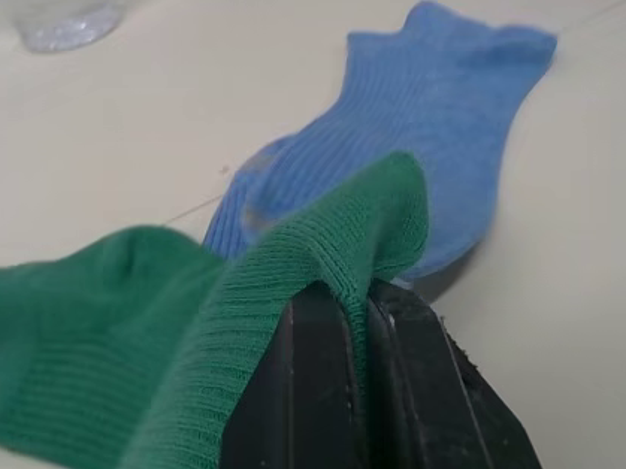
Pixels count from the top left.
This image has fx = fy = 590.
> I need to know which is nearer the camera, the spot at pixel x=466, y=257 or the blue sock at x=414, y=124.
The spot at pixel x=466, y=257
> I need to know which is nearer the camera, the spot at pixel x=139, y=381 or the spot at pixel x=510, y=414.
The spot at pixel x=510, y=414
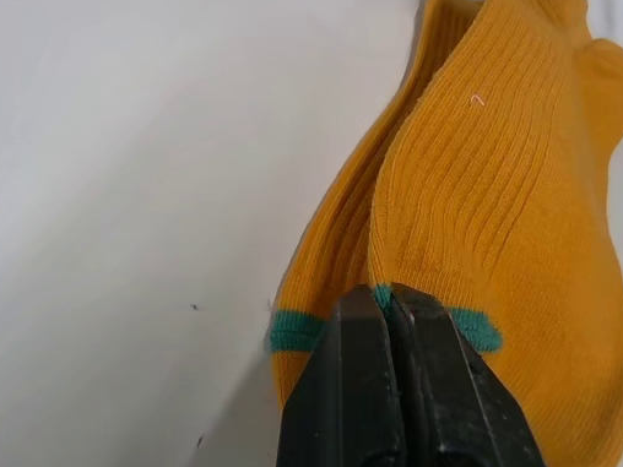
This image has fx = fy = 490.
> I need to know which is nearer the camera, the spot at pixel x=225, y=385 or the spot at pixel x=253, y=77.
The spot at pixel x=225, y=385
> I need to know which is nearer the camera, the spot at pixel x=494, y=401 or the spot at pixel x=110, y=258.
The spot at pixel x=494, y=401
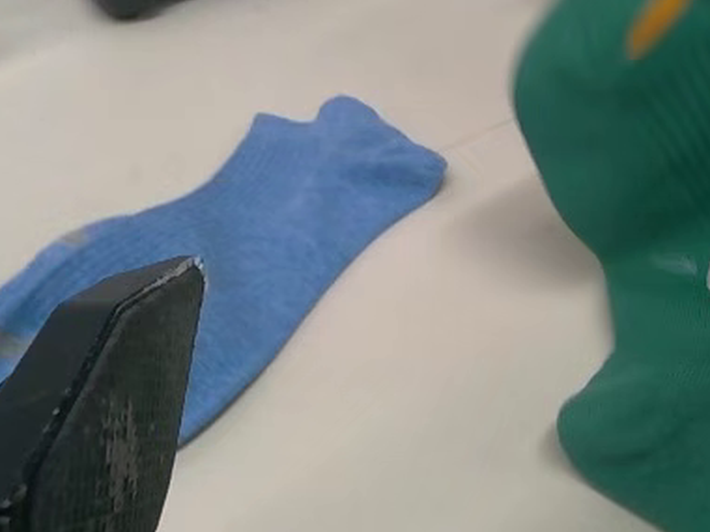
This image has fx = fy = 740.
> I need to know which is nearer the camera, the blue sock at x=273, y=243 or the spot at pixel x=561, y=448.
The spot at pixel x=561, y=448
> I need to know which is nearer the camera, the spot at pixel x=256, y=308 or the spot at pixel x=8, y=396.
The spot at pixel x=8, y=396
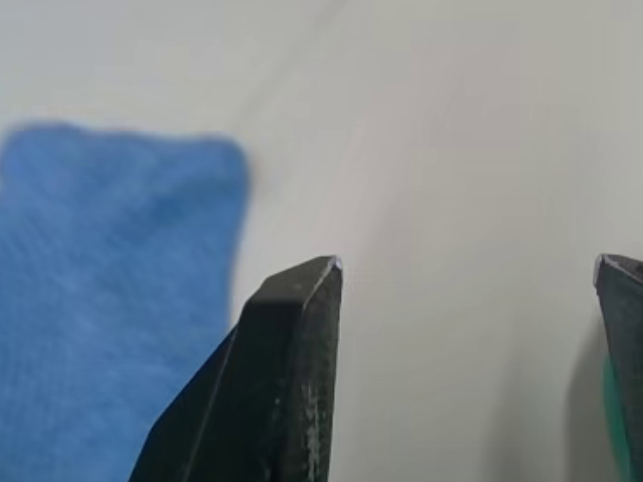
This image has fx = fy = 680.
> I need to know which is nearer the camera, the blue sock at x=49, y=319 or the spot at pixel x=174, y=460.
The spot at pixel x=174, y=460
